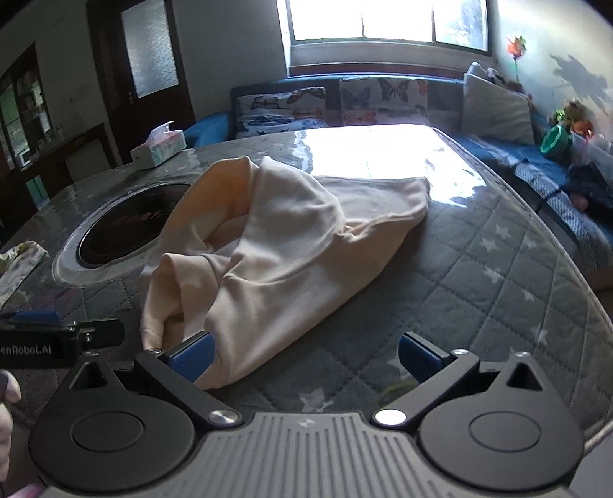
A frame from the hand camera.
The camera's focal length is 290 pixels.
(1) If I'm looking through this camera, how far away is the point at column 284, row 378? Report lengths in mm. Tell me briefly.
Solution: Around 182mm.
(2) How long would a straight line from the point at column 443, row 246 to the point at column 389, row 371 be? Report lengths in mm. Tell me briefly.
Solution: Close to 152mm.
(3) Which has more distance from the camera: the point at column 379, row 261 or the point at column 146, row 122? Tell me briefly.
Solution: The point at column 146, row 122 is deeper.
